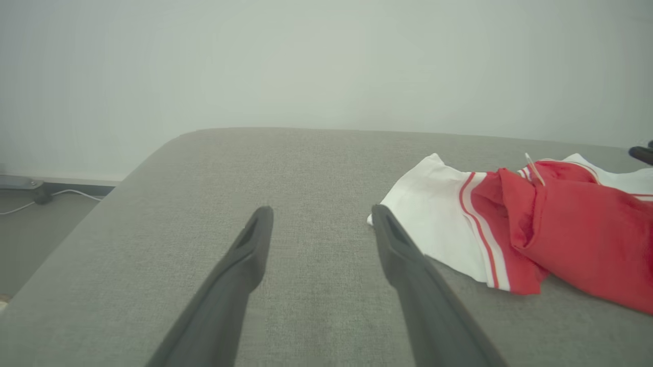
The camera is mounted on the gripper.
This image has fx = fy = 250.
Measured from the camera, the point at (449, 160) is 37.3 cm away.
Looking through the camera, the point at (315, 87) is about 60.8 cm away.
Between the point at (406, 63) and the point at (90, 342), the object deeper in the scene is the point at (406, 63).
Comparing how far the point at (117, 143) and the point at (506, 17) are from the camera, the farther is the point at (117, 143).
